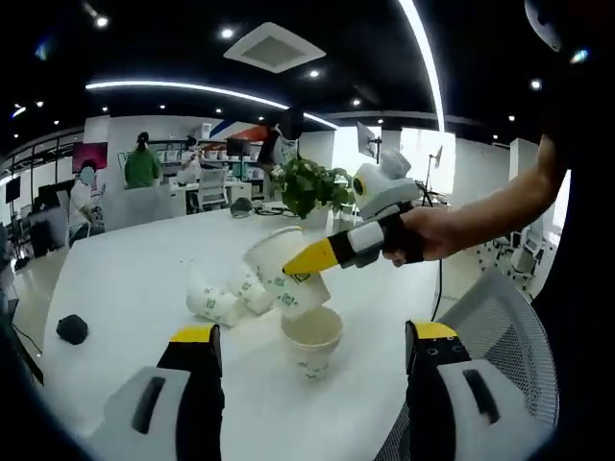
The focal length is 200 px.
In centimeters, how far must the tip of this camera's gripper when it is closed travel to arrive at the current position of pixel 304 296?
6.7

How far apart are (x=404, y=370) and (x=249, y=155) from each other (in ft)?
14.646

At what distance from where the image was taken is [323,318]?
0.767ft

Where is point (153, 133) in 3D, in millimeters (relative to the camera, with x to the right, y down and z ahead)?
(-3600, -2174, 3156)

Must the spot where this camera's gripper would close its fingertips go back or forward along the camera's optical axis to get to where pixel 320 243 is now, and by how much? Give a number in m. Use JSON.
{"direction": "forward", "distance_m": 0.062}

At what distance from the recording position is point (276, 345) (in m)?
0.289

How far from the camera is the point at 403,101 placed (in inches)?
144.38

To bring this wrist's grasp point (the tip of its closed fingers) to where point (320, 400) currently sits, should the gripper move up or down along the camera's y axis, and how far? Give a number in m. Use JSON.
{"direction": "down", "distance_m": 0.171}

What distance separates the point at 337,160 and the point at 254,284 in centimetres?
593.1

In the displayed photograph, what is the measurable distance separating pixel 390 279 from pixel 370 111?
5.429 metres

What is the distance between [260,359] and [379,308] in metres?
0.263

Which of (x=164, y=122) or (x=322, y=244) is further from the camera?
(x=164, y=122)

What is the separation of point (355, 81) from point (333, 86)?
539mm

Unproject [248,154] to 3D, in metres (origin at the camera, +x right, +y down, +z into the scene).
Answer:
(-1.357, -1.611, 3.962)

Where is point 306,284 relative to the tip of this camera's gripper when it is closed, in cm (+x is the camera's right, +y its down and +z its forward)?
(-0.4, 0.3, 6.8)

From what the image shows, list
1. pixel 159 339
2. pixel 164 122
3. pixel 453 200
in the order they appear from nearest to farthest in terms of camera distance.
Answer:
pixel 159 339, pixel 164 122, pixel 453 200

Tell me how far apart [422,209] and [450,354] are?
18.5 cm

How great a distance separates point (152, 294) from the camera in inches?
13.49

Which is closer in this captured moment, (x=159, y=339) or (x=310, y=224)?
(x=159, y=339)

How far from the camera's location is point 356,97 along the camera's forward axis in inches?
155.40

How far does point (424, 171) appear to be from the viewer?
15.368ft

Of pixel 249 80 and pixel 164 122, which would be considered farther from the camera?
pixel 164 122

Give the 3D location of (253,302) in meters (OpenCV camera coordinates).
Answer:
(-0.107, 0.131, 0.342)

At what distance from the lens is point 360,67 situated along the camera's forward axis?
263.0 centimetres

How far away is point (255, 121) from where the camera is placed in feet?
17.446

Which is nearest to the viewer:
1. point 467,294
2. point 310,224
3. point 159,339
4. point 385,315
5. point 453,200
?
point 159,339

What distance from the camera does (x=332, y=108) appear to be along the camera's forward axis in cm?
476.0
